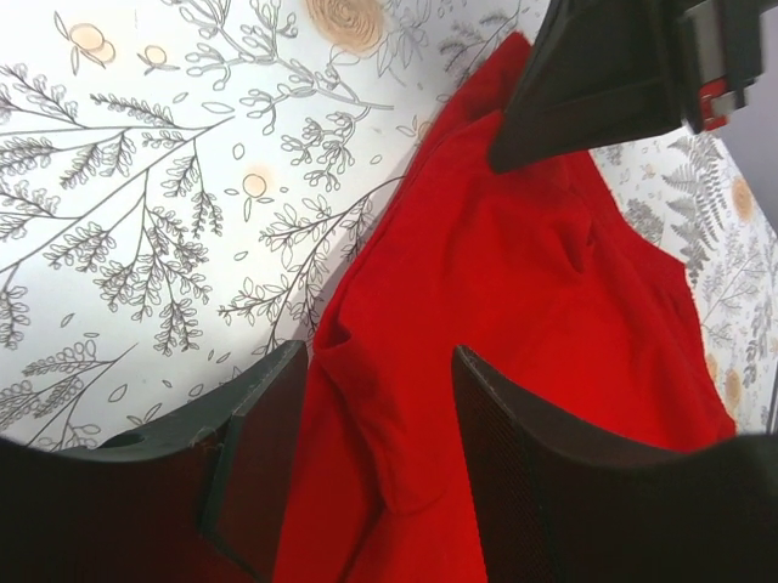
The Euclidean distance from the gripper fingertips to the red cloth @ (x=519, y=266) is 120 mm.
